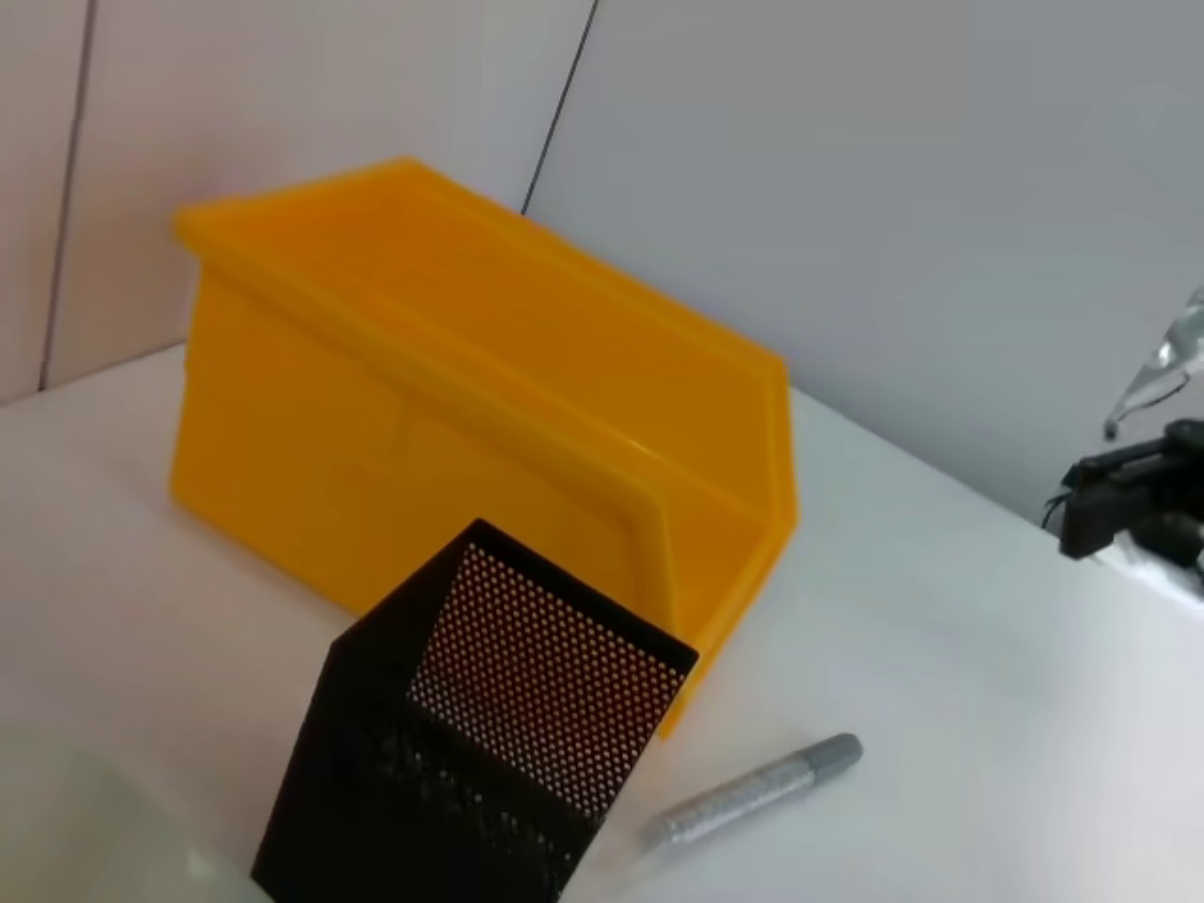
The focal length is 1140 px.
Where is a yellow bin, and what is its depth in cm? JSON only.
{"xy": [416, 367], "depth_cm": 35.0}
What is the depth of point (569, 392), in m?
0.474
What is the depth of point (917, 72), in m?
0.674
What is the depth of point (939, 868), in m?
0.424
